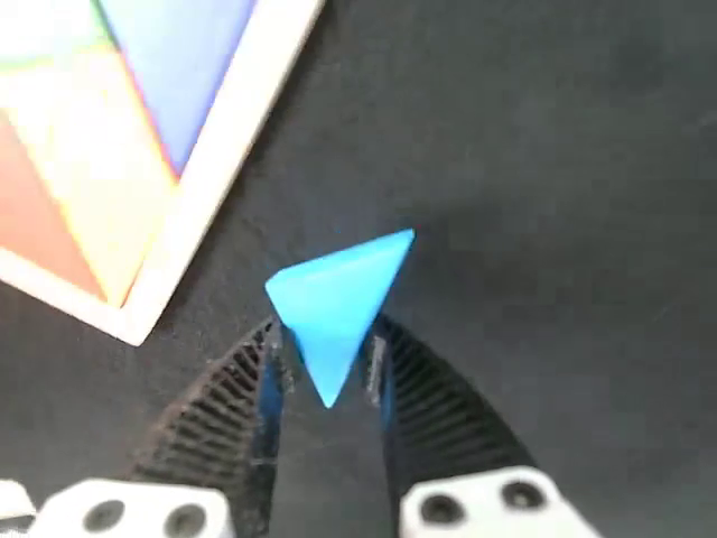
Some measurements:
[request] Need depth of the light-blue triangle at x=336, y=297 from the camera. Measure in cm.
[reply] 12.2 centimeters
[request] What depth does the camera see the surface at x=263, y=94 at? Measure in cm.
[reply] 13.6 centimeters
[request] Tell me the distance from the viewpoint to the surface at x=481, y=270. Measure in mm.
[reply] 164 millimeters
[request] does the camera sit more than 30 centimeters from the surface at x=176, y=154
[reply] no
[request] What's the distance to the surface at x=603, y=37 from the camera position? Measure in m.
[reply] 0.131 meters
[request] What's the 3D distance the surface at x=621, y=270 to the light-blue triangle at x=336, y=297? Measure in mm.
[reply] 98 millimeters
